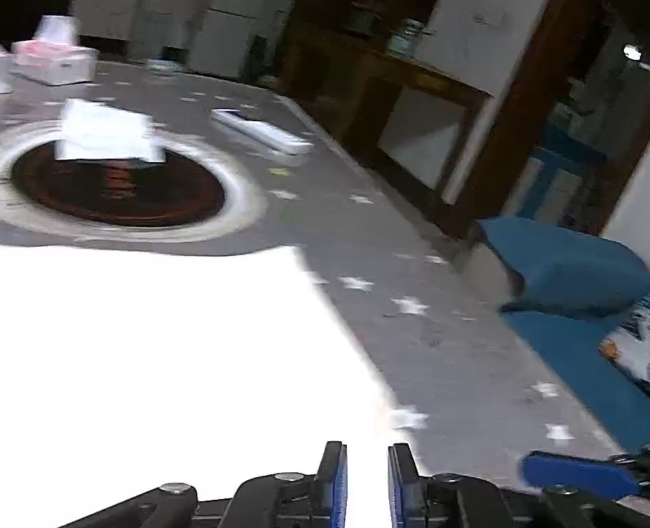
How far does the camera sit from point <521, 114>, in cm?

~216 centimetres

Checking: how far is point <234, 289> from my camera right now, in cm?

~34 centimetres

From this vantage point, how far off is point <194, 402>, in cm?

~25 centimetres

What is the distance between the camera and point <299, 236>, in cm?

~44 centimetres

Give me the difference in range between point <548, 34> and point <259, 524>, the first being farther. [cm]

~190 centimetres

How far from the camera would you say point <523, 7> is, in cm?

~218 centimetres

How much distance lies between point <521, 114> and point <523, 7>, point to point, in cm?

~58 centimetres

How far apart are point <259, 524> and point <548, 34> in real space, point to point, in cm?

~238 centimetres

